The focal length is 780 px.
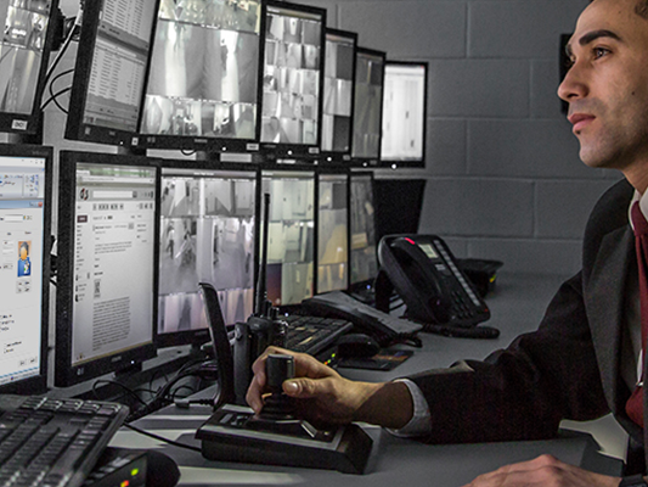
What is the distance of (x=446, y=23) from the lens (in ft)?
11.6

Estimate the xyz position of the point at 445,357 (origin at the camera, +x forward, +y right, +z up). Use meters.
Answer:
(1.79, 0.28, -0.26)

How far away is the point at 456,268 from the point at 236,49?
930 mm

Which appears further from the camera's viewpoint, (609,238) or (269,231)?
(269,231)

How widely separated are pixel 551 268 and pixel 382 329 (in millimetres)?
1893

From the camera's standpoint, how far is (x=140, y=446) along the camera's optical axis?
1.11m

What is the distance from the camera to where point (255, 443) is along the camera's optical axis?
1.02m

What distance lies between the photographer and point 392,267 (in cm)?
218

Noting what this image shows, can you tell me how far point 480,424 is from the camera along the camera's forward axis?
120 cm

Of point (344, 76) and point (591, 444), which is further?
point (344, 76)

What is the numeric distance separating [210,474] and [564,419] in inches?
25.8

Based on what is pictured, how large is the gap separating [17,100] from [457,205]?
8.52 ft

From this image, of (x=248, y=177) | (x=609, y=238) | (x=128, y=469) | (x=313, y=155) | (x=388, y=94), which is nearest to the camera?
(x=128, y=469)

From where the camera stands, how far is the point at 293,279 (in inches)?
81.7

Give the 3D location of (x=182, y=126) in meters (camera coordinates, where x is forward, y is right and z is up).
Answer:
(1.73, -0.31, 0.26)

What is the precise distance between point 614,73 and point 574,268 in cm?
236

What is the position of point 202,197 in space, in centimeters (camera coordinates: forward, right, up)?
(168, -26, 10)

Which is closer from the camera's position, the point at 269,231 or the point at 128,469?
the point at 128,469

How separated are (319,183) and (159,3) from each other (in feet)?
2.37

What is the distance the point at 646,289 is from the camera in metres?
1.17

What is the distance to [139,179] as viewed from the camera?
1467mm

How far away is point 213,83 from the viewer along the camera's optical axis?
1788 millimetres

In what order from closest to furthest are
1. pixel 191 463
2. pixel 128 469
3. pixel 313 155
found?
pixel 128 469 < pixel 191 463 < pixel 313 155
